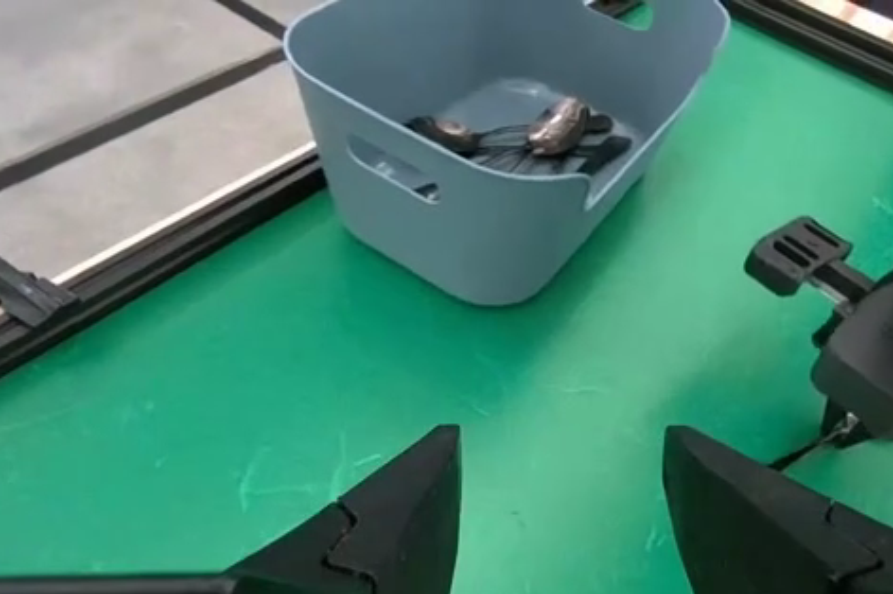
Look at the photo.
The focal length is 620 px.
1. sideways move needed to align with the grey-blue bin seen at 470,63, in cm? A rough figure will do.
Roughly 4 cm left.
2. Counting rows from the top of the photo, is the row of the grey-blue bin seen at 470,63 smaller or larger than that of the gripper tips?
The row number is smaller for the grey-blue bin seen at 470,63.
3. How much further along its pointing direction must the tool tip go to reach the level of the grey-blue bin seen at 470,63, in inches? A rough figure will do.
It's 17 in.
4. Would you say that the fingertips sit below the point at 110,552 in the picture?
No.
